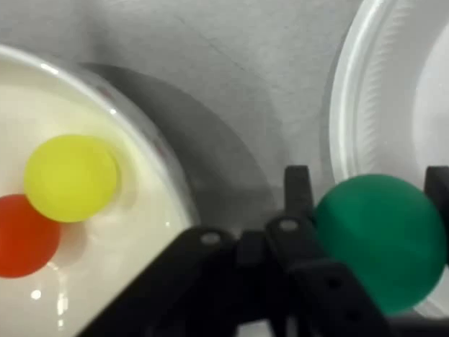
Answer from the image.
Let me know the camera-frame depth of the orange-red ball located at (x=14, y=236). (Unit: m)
0.249 m.
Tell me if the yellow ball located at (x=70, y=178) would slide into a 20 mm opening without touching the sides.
No.
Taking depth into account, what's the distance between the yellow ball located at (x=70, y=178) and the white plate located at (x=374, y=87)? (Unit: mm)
141 mm.
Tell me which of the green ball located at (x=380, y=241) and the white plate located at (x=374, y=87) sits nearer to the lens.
The green ball.
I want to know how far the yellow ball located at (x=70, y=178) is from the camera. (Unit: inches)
9.3 in.
